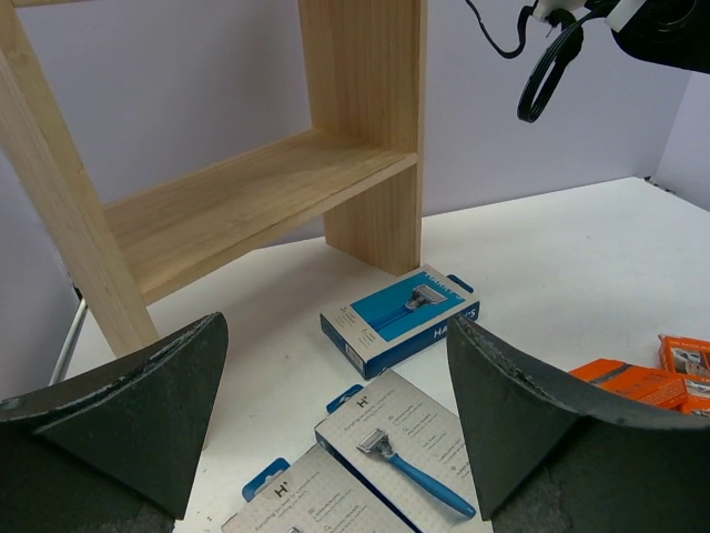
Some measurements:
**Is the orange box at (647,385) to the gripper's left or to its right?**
Relative to the gripper, the orange box at (647,385) is on the right.

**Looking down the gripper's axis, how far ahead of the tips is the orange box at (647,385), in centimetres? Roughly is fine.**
Along where the gripper points, the separation between its tips and the orange box at (647,385) is 10 cm.

